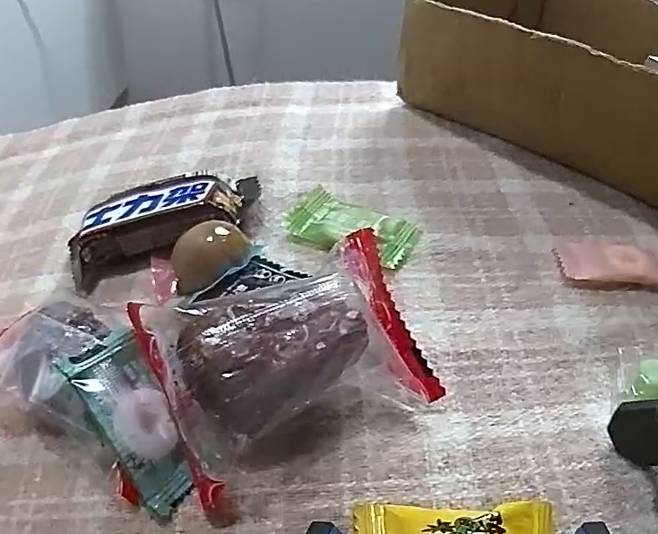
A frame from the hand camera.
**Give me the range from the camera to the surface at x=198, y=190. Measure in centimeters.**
20.7 cm.

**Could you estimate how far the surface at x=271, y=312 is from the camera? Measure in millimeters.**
134 mm.

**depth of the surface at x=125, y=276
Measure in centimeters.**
19.9 cm.

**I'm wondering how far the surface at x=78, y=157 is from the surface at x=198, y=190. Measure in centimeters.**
11.7 cm.

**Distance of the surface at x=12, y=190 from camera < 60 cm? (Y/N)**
Y.

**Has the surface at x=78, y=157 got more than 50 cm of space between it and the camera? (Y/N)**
N.

